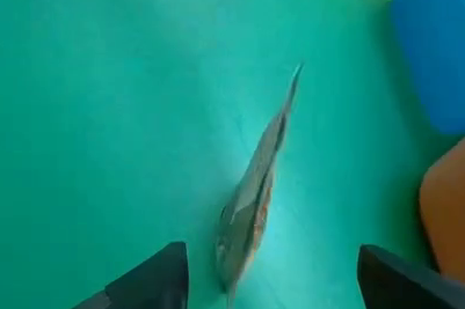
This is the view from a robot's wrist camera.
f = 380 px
Need the left-right offset of the orange-brown sachet at pixel column 253, row 203 wrt the fingertips. (in mm)
Answer: Left by 7 millimeters.
How far ahead along the tool axis is the orange-brown sachet at pixel column 253, row 203 from the TCP?
[A] 13 millimeters
[B] 28 millimeters
Answer: B
Vertically, in the tool's frame, how far is it from the tool tip's line to the orange-brown sachet at pixel column 253, row 203, in mm?
Answer: Up by 6 millimeters.
